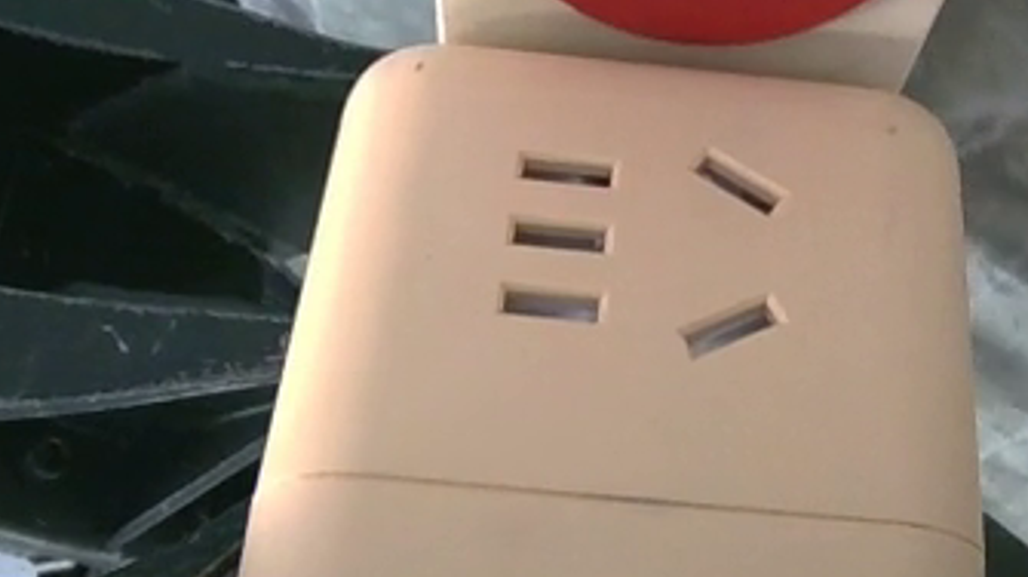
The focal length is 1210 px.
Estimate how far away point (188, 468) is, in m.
0.173
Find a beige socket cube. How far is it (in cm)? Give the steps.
Location: (615, 520)
Opposite edges: (281, 401), (975, 466)
Size in the image = √((975 − 281)² + (466 − 401)²) = 697 px
True size ≈ 5.6 cm
Distance from the camera = focal length × true size ÷ size in the image = 1210 × 5.6 ÷ 697 = 9.7 cm
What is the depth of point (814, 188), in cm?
10.7
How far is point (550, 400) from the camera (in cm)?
9.5
